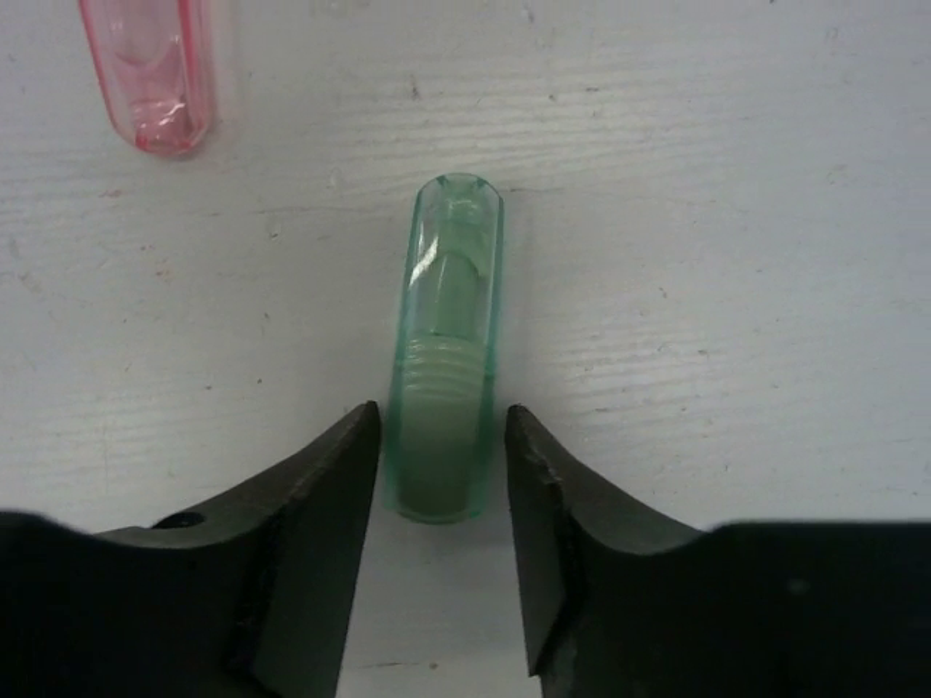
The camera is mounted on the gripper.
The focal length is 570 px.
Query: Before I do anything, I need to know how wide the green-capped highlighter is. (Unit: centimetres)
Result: 2.3 centimeters
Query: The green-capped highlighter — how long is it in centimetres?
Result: 8.5 centimeters
